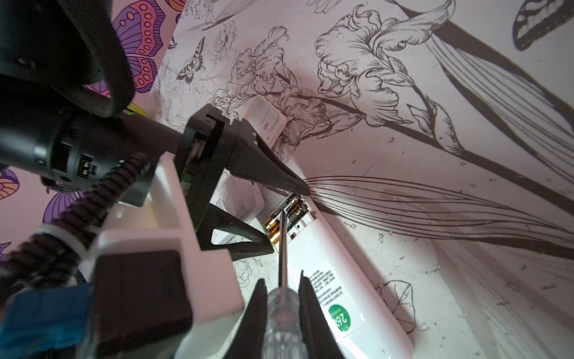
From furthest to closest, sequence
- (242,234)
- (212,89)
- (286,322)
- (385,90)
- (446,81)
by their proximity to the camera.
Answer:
1. (212,89)
2. (242,234)
3. (385,90)
4. (446,81)
5. (286,322)

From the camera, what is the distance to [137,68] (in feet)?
1.545

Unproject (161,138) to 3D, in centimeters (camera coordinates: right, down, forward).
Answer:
(-7.7, -2.2, 13.0)

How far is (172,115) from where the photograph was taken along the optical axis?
0.368 metres

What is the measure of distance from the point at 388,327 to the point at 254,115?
21.0 cm

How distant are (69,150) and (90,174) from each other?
0.050 ft

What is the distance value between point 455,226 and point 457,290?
35 mm

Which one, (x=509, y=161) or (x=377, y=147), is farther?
(x=377, y=147)

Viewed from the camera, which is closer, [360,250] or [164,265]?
[164,265]

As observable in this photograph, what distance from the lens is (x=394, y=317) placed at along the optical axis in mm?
134

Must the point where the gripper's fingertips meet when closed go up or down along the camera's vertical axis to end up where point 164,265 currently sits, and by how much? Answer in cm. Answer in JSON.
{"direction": "up", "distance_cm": 2.2}

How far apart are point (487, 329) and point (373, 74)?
0.563 ft

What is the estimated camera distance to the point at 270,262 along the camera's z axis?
0.197 metres

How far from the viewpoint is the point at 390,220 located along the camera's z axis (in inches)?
5.71

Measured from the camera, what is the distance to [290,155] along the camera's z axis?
0.204 metres

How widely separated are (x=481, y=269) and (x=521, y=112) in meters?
0.087

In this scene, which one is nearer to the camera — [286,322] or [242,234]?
[286,322]

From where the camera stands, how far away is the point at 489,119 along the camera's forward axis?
12.4cm

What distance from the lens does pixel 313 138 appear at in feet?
0.631

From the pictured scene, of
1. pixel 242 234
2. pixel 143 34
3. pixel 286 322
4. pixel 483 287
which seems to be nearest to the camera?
pixel 286 322

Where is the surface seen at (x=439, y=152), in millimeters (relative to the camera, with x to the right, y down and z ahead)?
(106, -14, 135)

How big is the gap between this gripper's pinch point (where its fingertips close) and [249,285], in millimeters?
128

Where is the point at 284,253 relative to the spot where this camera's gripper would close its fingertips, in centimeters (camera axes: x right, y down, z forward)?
(0.3, -0.9, 2.0)

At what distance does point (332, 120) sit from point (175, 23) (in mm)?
508

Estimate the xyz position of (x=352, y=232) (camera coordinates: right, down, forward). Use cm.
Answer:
(5.6, 4.2, 15.8)

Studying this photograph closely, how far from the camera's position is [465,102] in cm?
13.2

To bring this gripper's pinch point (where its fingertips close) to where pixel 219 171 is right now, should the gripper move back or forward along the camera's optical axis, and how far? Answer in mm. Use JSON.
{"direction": "forward", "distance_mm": 28}
